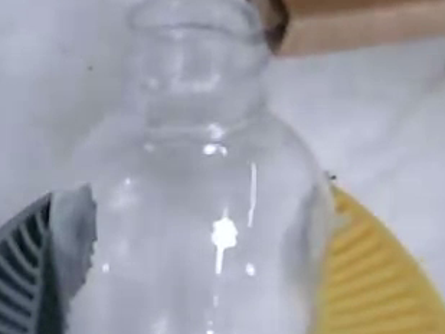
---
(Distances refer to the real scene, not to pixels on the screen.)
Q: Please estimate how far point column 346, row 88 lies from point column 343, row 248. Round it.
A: I'd say 0.03 m.
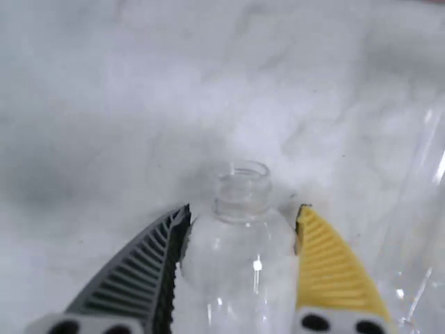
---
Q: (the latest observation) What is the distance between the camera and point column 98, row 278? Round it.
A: 0.09 m from the camera.
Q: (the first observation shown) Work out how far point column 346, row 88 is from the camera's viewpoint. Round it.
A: Its depth is about 0.15 m.
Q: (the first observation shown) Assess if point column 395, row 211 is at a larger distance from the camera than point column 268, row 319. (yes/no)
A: yes
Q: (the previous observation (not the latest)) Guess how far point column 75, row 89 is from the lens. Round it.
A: That's 0.14 m.
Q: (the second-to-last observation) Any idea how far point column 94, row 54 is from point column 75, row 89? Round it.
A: That's roughly 0.01 m.
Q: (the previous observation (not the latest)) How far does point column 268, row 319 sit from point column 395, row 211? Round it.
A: Around 0.05 m.
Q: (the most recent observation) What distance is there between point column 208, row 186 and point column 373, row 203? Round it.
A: approx 0.07 m
